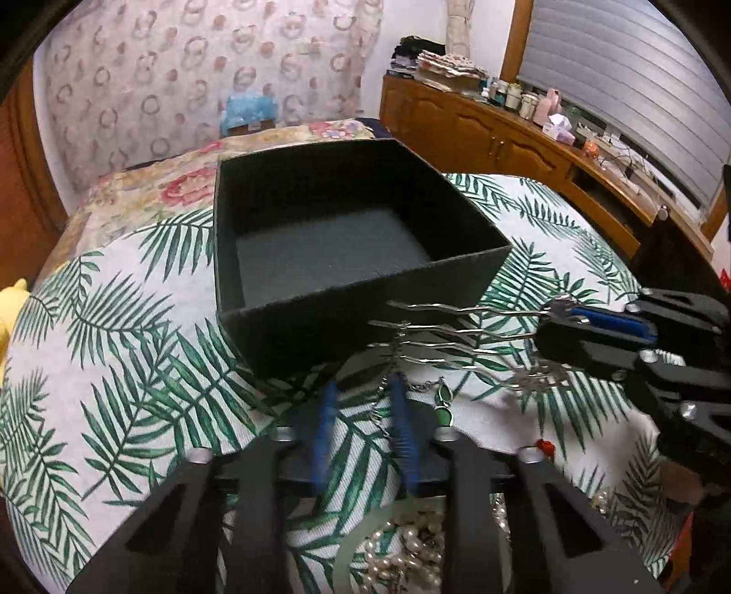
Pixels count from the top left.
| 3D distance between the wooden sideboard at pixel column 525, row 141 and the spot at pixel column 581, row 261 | 113.6 cm |
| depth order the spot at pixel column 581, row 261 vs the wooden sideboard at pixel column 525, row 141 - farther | The wooden sideboard at pixel column 525, row 141 |
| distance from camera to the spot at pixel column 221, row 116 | 132.4 cm |
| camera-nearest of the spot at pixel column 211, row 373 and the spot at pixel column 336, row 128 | The spot at pixel column 211, row 373 |
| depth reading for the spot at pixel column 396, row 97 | 156.3 cm |
